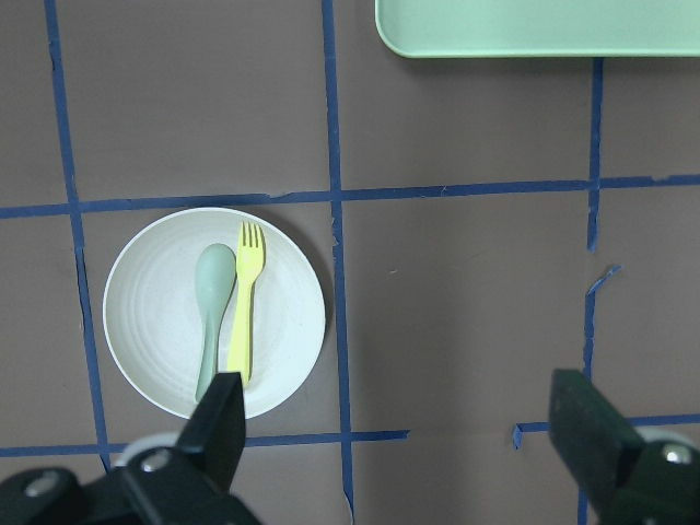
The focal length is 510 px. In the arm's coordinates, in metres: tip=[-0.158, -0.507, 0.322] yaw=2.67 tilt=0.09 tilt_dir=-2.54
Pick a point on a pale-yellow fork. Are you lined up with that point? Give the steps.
Pale-yellow fork: at (242, 317)
Spot straight below the gripper: (364, 259)
Offset right in the image ≈ -0.113 m
Offset up in the image ≈ -0.052 m
Image right, in the arm's axes = (cos(yaw), sin(yaw)) = (cos(2.67), sin(2.67)) = (-0.891, 0.454)
Image up, in the arm's axes = (-sin(yaw), cos(yaw)) = (-0.454, -0.891)
Move = offset right × image right + offset up × image up = -0.113 × (-0.891, 0.454) + (-0.052) × (-0.454, -0.891) = (0.124, -0.005) m
Goal = tip + move = (-0.158, -0.507) + (0.124, -0.005) = (-0.034, -0.512) m
Length of the move = √(0.124² + (-0.005)²) = 0.124 m
Lined up (within 0.02 m)? 0.124 ≥ 0.02, so no
